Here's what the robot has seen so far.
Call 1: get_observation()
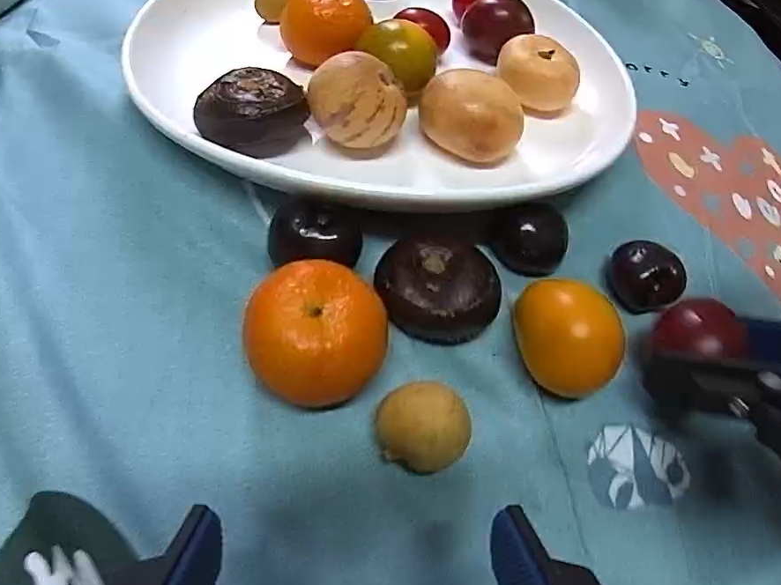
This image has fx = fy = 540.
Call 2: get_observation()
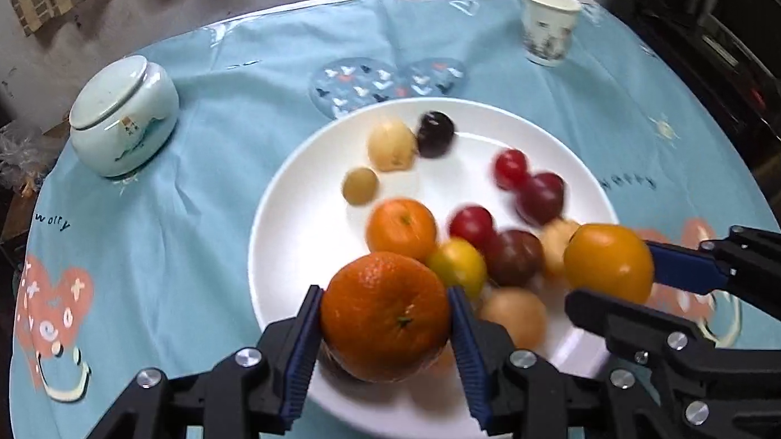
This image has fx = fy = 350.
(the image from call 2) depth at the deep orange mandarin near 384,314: 98mm
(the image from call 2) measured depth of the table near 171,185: 278mm
